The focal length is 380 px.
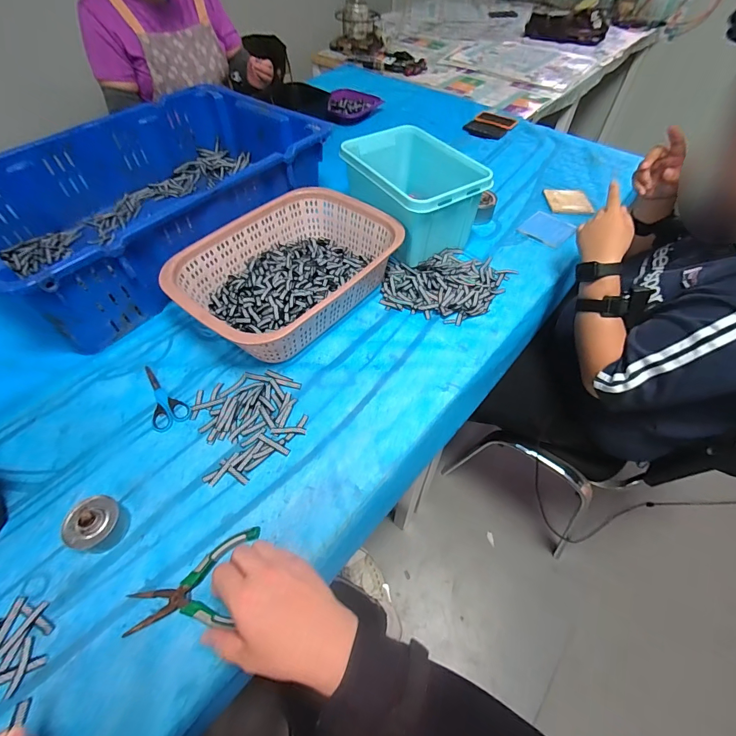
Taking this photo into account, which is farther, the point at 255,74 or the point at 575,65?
the point at 575,65

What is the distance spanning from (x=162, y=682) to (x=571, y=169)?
1.294m

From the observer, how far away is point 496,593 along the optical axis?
1.075 metres

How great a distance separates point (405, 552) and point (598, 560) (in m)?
0.554

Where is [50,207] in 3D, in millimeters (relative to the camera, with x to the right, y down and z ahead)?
(-713, -360, 864)

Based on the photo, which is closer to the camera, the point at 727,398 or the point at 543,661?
the point at 727,398

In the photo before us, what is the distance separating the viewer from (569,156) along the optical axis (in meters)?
1.042

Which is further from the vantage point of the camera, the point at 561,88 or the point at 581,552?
the point at 561,88

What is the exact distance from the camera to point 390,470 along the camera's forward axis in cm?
52.4

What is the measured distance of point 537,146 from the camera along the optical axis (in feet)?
3.532

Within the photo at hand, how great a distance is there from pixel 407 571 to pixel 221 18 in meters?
1.941

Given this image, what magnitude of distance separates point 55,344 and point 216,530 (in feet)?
1.474

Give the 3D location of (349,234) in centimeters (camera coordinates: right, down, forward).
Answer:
(-3.8, -27.5, 77.9)

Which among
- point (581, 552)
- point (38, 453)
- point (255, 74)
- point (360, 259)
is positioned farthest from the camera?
point (255, 74)

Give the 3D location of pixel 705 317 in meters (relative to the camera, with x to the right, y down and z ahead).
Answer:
(0.488, -0.073, 0.535)

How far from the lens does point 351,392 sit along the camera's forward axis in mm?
592

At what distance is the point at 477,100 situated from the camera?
1318mm

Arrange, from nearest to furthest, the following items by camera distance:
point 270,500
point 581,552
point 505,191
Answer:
point 270,500
point 505,191
point 581,552

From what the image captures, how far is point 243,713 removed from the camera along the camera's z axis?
36.08 inches

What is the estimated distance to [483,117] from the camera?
3.883 feet

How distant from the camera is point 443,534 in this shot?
3.835 feet

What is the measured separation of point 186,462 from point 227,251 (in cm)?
38.4

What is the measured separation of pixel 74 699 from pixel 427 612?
0.876 meters
